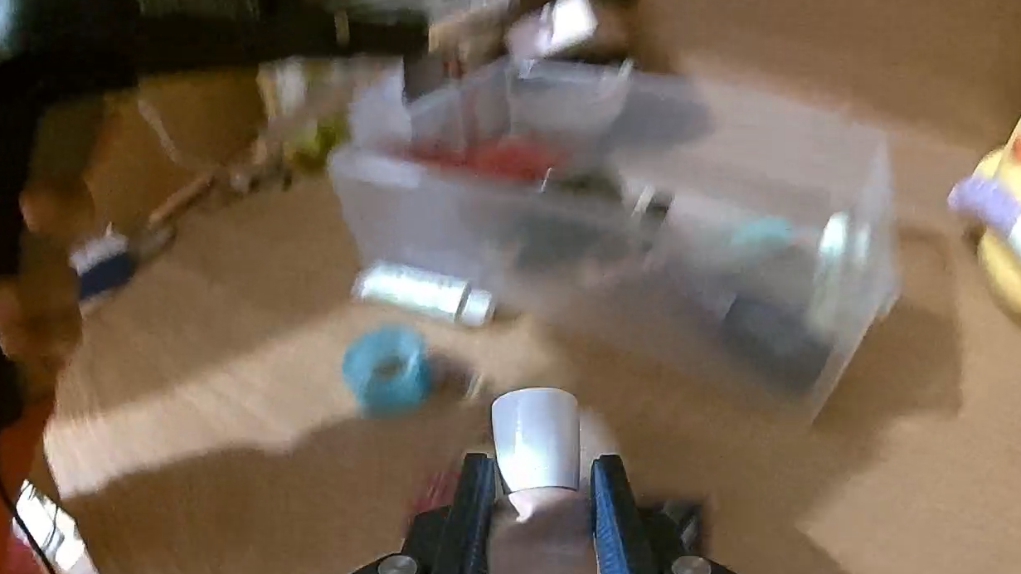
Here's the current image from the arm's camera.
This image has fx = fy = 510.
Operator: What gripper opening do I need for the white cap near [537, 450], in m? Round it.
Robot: 0.02 m
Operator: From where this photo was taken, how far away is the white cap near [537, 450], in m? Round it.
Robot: 0.11 m
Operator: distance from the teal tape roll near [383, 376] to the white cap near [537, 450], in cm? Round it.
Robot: 12 cm
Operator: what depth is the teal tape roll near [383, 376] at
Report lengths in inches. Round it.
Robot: 8 in
